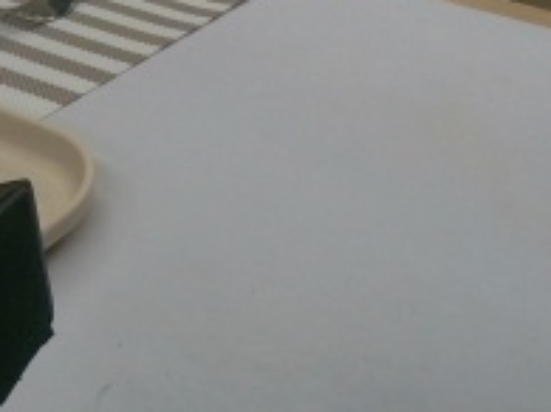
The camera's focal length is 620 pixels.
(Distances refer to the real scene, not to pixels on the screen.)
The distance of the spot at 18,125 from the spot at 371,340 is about 143 millimetres.
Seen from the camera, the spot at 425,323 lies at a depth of 174 millimetres.
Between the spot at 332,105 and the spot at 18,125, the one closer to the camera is the spot at 18,125.
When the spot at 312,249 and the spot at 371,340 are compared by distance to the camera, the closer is the spot at 371,340.
